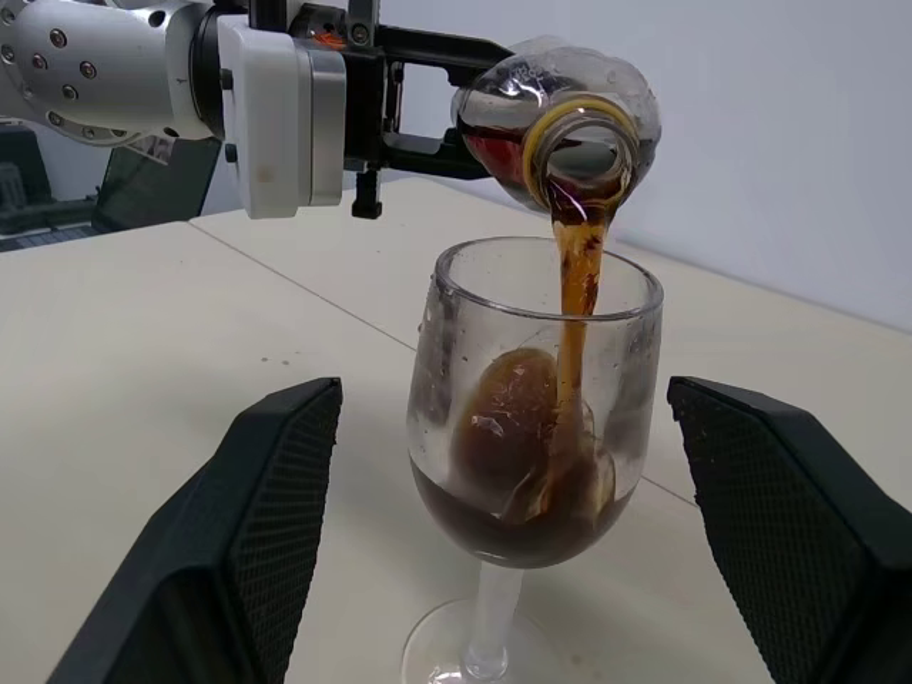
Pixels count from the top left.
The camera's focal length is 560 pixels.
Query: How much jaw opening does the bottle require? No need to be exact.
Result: Around 5 cm.
